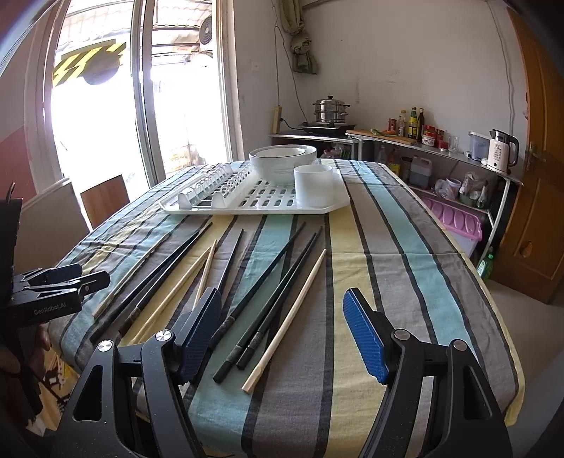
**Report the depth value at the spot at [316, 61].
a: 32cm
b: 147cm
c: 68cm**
b

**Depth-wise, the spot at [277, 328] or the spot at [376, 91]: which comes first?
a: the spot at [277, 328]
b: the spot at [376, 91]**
a

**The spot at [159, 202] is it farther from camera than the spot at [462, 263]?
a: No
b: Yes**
b

